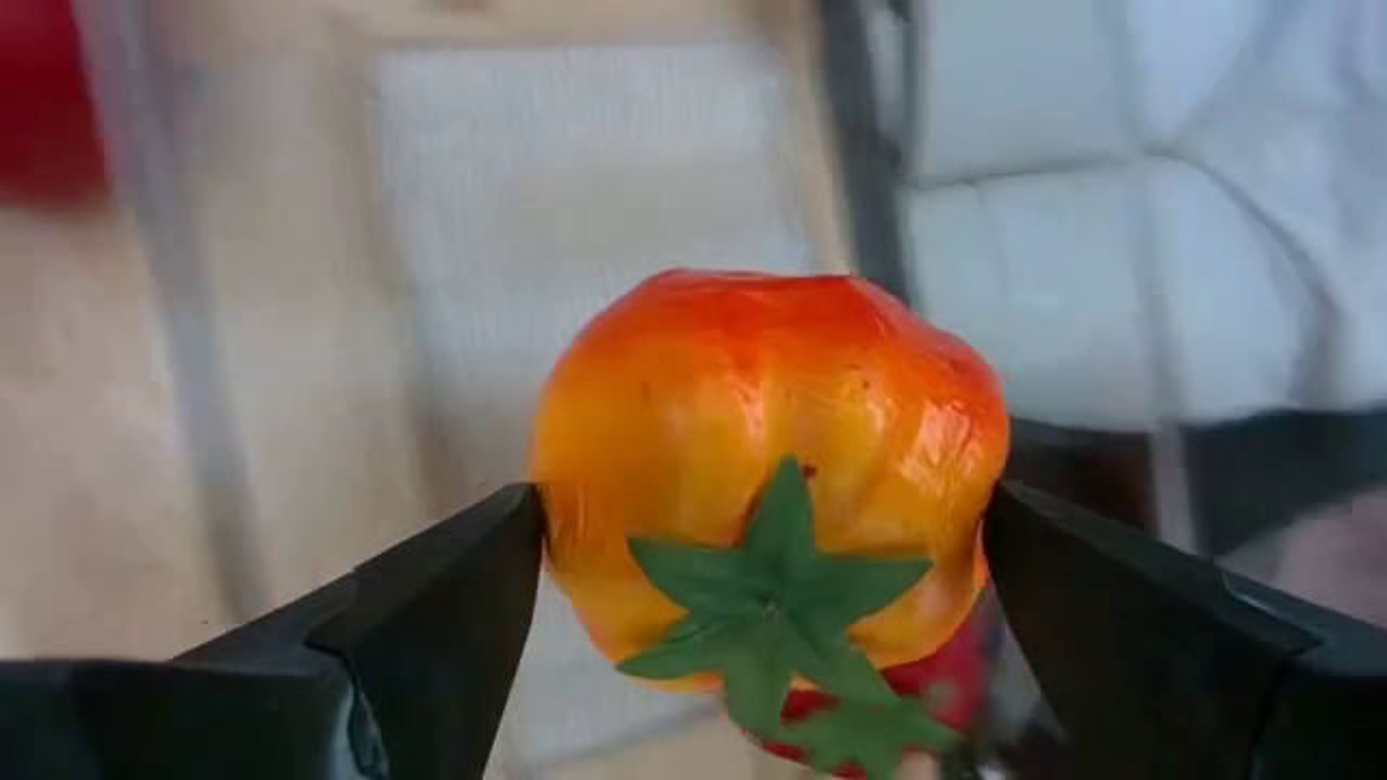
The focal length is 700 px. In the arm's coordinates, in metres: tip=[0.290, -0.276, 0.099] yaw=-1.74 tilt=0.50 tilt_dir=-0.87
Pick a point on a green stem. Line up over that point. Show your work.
Green stem: pixel (770, 510)
Spot straight below the gripper: (764, 518)
Offset right in the image ≈ -0.007 m
Offset up in the image ≈ 0.004 m
Image right, in the arm's axes = (cos(yaw), sin(yaw)) = (cos(-1.74), sin(-1.74)) = (-0.168, -0.986)
Image up, in the arm's axes = (-sin(yaw), cos(yaw)) = (0.986, -0.168)
Move = offset right × image right + offset up × image up = -0.007 × (-0.168, -0.986) + 0.004 × (0.986, -0.168) = (0.005, 0.006) m
Target = tip + move = (0.290, -0.276) + (0.005, 0.006) = (0.295, -0.270) m
Length of the move = √(0.005² + 0.006²) = 0.008 m
Lined up already (within 0.02 m)? 0.008 < 0.02, so yes
